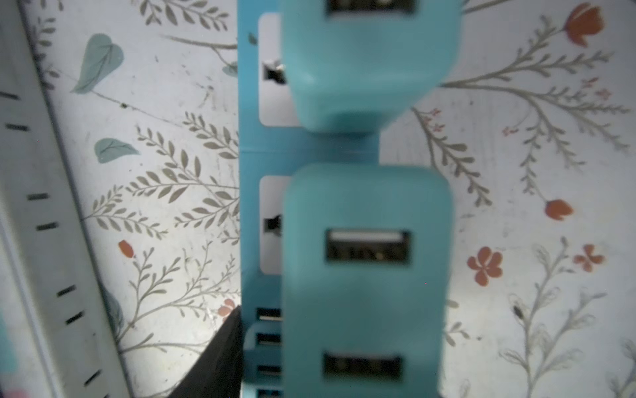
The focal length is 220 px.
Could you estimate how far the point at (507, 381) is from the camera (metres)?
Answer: 0.112
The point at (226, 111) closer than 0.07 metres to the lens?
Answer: no
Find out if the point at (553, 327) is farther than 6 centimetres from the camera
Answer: yes
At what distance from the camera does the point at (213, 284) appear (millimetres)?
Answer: 116
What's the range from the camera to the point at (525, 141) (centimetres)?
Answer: 10.0
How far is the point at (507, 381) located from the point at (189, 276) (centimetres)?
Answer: 16.9
